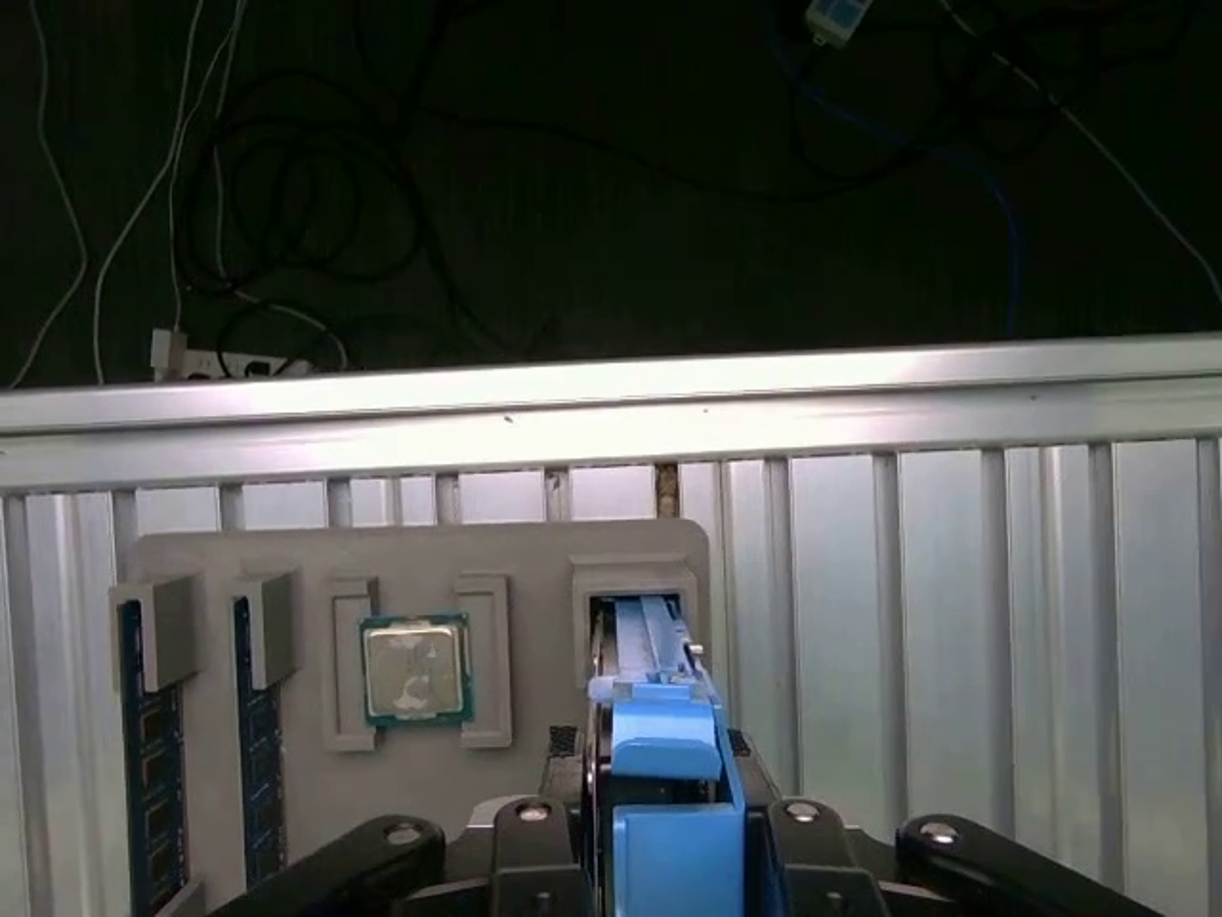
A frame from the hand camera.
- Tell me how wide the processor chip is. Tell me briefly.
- 34 mm
